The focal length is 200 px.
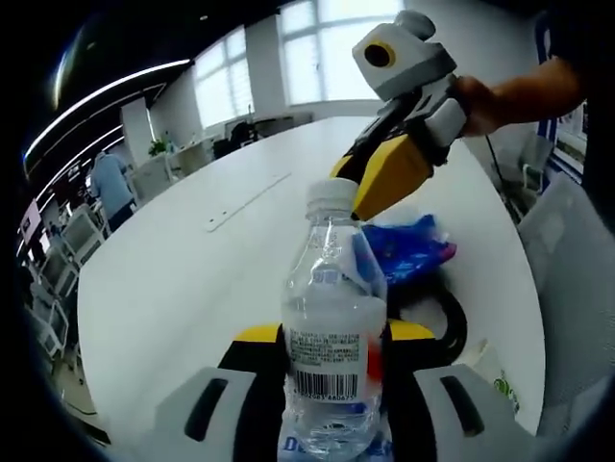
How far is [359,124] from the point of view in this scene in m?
1.210

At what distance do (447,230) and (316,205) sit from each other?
280mm

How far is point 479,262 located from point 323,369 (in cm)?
27.3

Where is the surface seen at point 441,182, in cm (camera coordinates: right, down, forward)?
(28.2, -13.5, 43.5)

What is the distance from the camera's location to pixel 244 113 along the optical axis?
2806 millimetres

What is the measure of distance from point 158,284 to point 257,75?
3.325 m

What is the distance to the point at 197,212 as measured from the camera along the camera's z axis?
1.454 ft

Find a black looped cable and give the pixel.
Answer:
[452,322]

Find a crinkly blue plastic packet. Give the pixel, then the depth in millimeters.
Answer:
[408,245], 212 millimeters

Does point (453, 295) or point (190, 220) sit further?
point (190, 220)

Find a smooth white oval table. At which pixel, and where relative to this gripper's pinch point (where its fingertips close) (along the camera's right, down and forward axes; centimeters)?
(183,279), offset (-23.2, 1.9, 14.0)

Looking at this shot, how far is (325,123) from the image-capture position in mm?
1361

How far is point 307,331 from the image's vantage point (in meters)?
0.083

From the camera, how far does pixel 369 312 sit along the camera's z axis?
8.5 cm

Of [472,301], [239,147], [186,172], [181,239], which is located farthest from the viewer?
[186,172]

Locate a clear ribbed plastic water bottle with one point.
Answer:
[332, 337]

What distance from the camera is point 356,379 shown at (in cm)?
7.6

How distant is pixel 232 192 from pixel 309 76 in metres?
2.534

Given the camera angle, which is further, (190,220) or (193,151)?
(193,151)

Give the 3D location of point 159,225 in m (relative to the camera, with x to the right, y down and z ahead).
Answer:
(-0.474, -0.032, 0.426)

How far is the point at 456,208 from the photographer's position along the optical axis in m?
0.343
